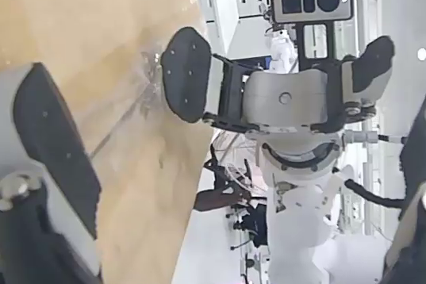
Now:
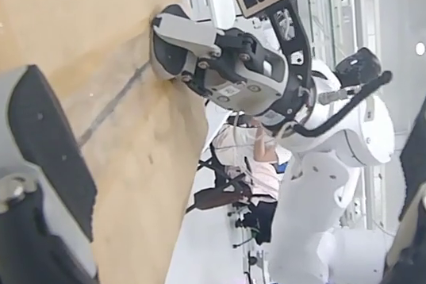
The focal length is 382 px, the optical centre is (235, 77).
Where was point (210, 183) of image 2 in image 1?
[209, 185]
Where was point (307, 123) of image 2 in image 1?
moved
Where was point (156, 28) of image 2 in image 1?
moved
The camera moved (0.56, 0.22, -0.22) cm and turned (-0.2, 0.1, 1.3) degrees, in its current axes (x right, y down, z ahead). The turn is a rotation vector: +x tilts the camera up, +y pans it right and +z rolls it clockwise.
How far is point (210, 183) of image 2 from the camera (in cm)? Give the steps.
Same point in image 1: (209, 185)
Lens distortion: small
With the camera's turn undone = (209, 185) rotated by (0.2, -0.1, -1.3) degrees = (211, 184)
Disparity in x = 211 - 210 = 1 px, too small to triangulate
Estimated depth ≈ 315.8 cm
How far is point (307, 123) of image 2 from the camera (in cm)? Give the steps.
Same point in image 1: it moved, so can't triangulate
Estimated depth ≈ 36.5 cm
